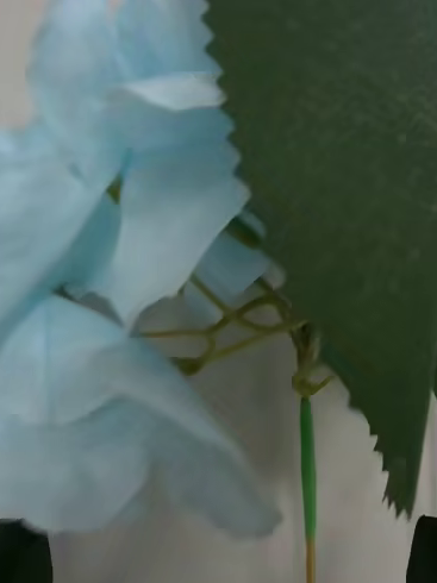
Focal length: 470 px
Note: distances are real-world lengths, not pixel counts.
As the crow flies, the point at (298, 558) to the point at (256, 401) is 5.5 cm.
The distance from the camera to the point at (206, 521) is 13.7 cm.
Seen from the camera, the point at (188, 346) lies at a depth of 14.2 cm.
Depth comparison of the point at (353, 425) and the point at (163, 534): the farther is the point at (353, 425).
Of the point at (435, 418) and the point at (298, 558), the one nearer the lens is the point at (298, 558).
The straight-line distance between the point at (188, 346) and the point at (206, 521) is 5.2 cm.
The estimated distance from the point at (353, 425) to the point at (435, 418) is 4.6 cm.
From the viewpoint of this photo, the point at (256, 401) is 15.0 cm away.
